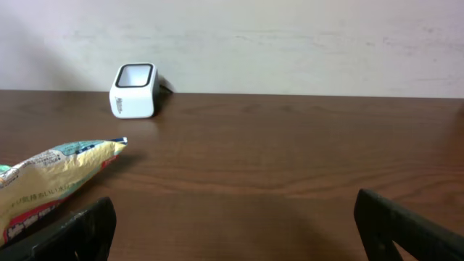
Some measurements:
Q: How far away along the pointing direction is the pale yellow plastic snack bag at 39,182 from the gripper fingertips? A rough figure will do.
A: 13 centimetres.
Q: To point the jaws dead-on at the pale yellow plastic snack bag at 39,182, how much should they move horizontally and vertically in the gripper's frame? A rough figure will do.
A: 20 centimetres left, 8 centimetres down.
